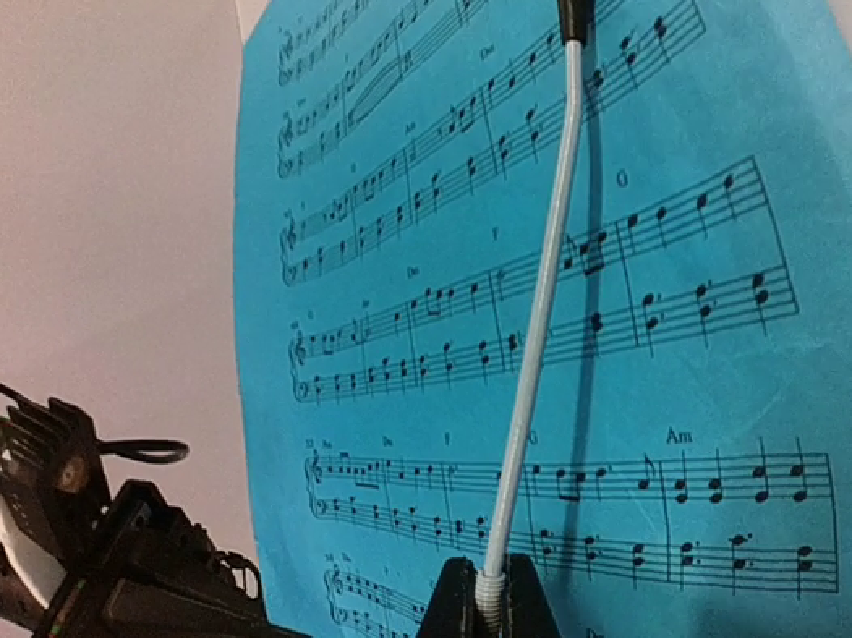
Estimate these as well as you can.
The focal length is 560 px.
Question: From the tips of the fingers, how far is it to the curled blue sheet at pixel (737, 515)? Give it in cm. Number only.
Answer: 4.6

